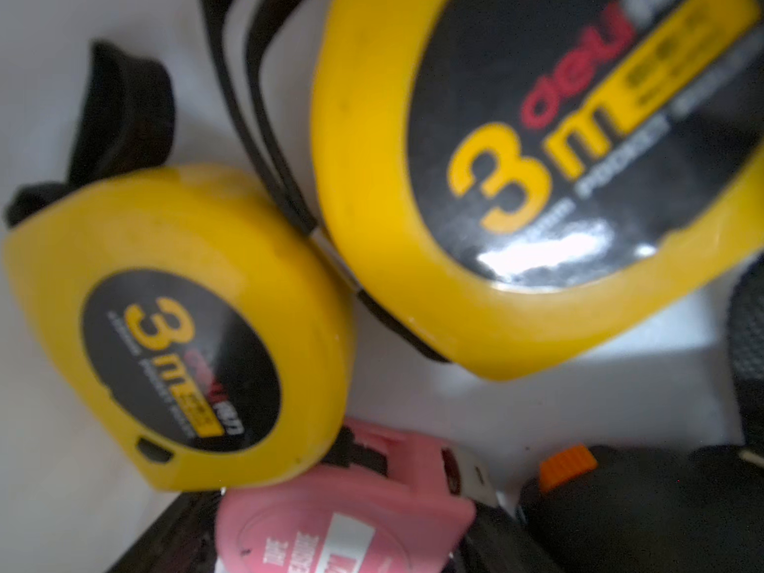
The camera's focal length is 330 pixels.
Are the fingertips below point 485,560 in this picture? no
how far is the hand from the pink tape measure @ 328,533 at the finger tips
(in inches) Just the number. 1.0
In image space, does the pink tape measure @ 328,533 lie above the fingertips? no
